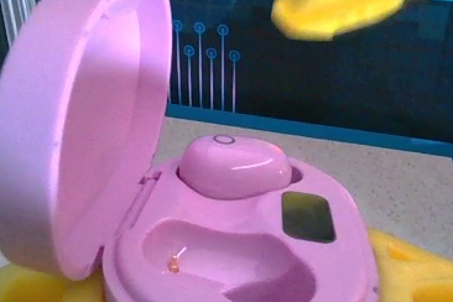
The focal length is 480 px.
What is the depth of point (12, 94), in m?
0.063
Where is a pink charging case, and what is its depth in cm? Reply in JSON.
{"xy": [232, 251], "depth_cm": 7.9}
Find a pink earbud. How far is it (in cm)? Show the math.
Position in the image: (227, 167)
Endpoints: (180, 167), (290, 167)
Apparent size = 290 − 180 = 110 px
Actual size ≈ 2.1 cm
Distance = focal length × actual size ÷ apparent size = 480 × 2.1 ÷ 110 = 9.2 cm
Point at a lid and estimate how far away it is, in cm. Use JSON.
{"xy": [56, 97], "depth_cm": 6.2}
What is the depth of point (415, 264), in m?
0.082
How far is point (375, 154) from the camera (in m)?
0.646
